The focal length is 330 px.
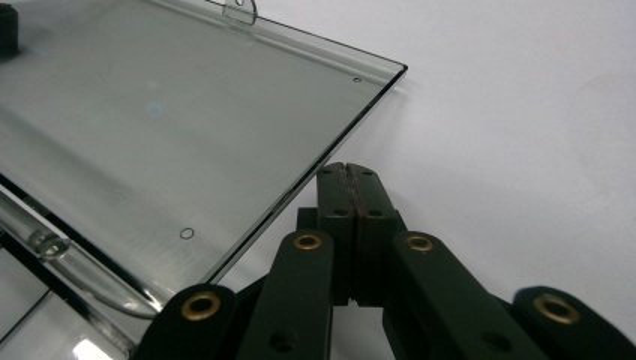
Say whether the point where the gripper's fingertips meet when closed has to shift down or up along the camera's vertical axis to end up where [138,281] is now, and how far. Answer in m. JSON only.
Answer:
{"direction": "down", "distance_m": 0.023}

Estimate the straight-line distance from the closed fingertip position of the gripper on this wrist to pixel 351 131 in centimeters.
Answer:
3.3

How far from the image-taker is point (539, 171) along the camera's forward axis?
4.63 inches

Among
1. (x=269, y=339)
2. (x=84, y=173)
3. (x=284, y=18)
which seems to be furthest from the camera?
(x=284, y=18)

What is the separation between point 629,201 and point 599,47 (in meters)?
0.082

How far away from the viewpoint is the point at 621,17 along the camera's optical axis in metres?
0.158

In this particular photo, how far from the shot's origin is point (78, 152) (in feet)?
0.412

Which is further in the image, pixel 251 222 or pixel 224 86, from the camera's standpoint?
pixel 224 86

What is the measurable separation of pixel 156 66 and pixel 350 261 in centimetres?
14.3

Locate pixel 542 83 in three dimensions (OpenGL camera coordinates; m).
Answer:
(0.097, 0.042, -0.140)

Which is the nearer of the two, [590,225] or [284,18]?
[590,225]

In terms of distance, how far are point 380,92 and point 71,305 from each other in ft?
0.432

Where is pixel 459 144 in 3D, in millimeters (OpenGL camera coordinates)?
(55, 14, -126)

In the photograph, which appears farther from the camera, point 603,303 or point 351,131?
point 351,131

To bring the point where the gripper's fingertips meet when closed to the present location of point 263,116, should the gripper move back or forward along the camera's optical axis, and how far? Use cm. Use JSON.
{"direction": "forward", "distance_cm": 2.7}

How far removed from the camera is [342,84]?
0.481 feet

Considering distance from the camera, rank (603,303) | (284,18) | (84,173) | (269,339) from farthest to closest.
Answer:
(284,18)
(84,173)
(603,303)
(269,339)

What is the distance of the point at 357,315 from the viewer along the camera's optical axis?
88 mm

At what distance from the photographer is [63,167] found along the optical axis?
120 millimetres

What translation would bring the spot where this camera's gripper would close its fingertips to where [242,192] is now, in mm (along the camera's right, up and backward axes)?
(-35, 2, -1)

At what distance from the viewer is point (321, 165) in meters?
0.108

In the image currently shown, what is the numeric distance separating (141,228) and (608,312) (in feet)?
0.457

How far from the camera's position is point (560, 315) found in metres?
0.055

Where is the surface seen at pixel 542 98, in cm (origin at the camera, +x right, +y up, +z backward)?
(9.4, 3.4, -13.5)

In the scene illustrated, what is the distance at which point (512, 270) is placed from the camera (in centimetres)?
10.1

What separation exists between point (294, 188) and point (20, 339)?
0.314 feet

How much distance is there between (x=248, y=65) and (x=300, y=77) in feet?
0.092
